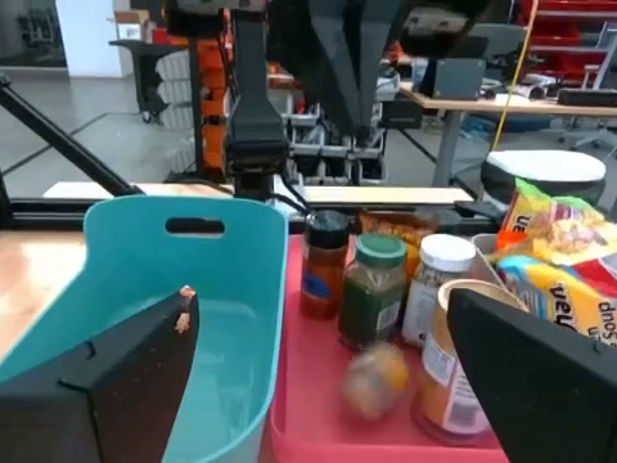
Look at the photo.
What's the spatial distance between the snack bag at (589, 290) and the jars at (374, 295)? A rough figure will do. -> 154 mm
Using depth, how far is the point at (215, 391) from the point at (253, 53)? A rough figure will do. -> 395 mm
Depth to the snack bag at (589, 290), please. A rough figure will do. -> 276 mm
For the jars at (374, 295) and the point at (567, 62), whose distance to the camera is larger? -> The point at (567, 62)
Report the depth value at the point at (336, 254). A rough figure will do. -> 403 mm
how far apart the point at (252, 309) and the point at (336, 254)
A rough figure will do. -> 107 mm
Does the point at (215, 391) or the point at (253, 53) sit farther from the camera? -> The point at (253, 53)
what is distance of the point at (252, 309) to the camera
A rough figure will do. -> 430 mm
